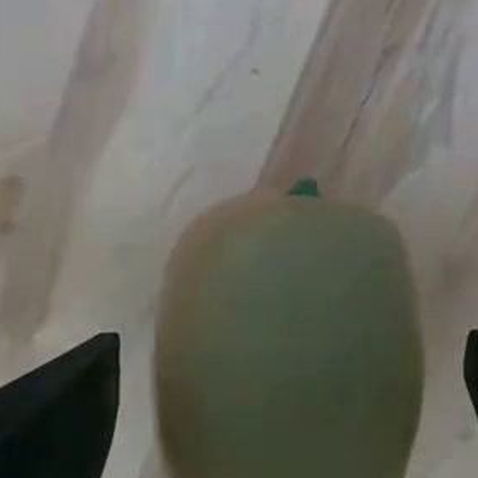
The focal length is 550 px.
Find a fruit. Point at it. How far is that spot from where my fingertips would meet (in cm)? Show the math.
Where the fingertips would meet: at (290, 350), depth: about 11.0 cm
Fruit: at (287, 370), depth: about 9.5 cm
Ahead = object depth - fingertip depth = 9.5 - 11.0 = -1.5 cm
Right of the fingertips: about -0.2 cm
Down from the fingertips: about 0.1 cm
Distance = sqrt(ahead^2 + right^2 + down^2) = sqrt((-1.5)^2 + (-0.2)^2 + 0.1^2) = 1.5 cm
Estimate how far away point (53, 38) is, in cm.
12.6
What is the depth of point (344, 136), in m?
0.130
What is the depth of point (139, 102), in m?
0.129
